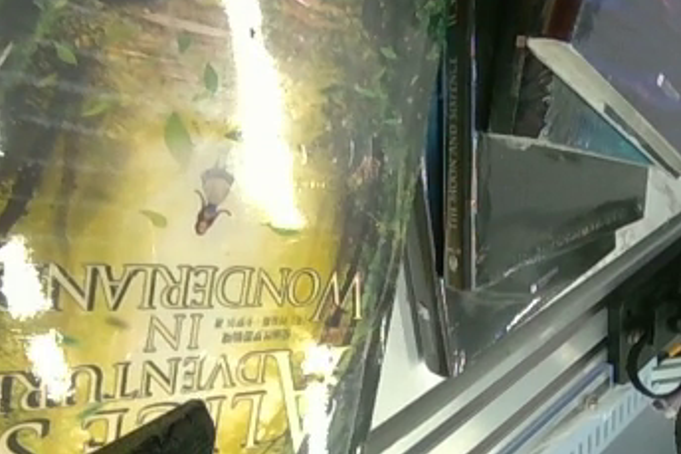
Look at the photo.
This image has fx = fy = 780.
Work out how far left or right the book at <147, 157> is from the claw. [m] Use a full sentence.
The side offset from the fingertips to the book at <147, 157> works out to 0.069 metres to the left.

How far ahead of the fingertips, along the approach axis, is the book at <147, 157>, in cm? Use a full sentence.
To be level with the book at <147, 157>, the gripper must still advance 6.4 centimetres.

